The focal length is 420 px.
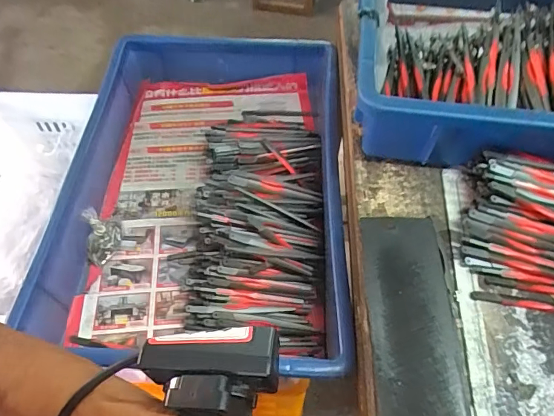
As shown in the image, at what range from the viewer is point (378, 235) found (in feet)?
1.098

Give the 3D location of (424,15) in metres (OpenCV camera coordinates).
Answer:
(0.171, -0.223, 0.501)

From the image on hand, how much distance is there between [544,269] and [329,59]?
350 millimetres

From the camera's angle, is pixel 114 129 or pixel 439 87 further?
pixel 114 129

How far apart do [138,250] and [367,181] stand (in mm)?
254

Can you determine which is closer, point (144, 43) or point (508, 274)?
point (508, 274)

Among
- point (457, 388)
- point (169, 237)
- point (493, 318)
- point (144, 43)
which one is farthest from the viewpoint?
point (144, 43)

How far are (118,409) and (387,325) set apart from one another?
180 millimetres

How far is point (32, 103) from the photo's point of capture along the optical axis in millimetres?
600

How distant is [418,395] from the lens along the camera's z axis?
0.870ft

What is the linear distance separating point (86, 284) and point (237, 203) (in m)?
0.179

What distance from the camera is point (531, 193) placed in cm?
34.1

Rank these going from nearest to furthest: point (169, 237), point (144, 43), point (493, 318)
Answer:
point (493, 318) → point (169, 237) → point (144, 43)

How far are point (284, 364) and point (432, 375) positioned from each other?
4.41 inches

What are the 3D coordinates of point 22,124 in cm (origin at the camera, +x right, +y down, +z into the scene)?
(-37.3, -12.2, 61.9)

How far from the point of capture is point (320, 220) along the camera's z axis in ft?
1.465

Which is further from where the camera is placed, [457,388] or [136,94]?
[136,94]

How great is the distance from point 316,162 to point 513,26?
0.223 meters

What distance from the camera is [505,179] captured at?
13.37 inches

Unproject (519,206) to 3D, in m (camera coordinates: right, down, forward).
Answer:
(0.191, -0.001, 0.335)

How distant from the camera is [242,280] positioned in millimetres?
397

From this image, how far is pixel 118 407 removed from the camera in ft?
0.712

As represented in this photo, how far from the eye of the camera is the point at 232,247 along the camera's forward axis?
0.397 metres
